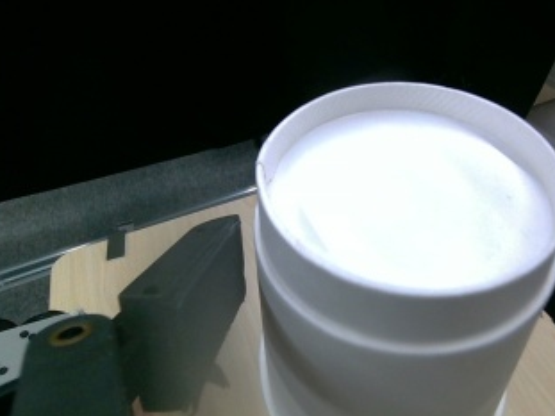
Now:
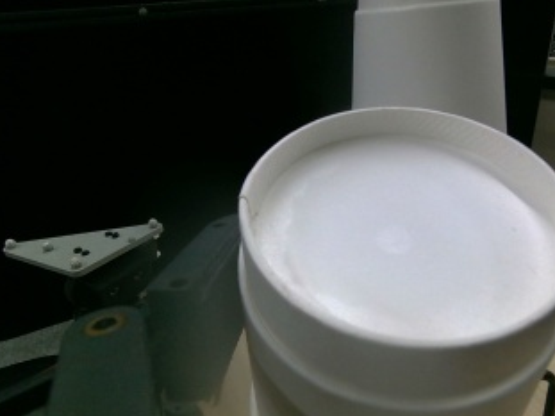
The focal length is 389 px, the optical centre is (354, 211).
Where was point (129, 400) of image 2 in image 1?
on the gripper
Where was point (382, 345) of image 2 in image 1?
moved
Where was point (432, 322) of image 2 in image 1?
moved
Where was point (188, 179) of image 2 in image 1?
[155, 54]
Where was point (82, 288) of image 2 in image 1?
out of view
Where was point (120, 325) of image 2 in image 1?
on the gripper
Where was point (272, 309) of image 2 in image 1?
on the gripper
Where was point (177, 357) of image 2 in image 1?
on the gripper
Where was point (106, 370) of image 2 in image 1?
on the gripper
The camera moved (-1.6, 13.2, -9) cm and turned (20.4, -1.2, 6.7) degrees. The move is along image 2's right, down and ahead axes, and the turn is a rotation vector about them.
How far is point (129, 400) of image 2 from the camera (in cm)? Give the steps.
Match in image 1: it moves with the camera, so can't triangulate
Depth by eye ≈ 4.8 cm
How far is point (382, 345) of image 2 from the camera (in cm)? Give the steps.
Match in image 1: it moved, so can't triangulate
Depth by eye ≈ 5.5 cm
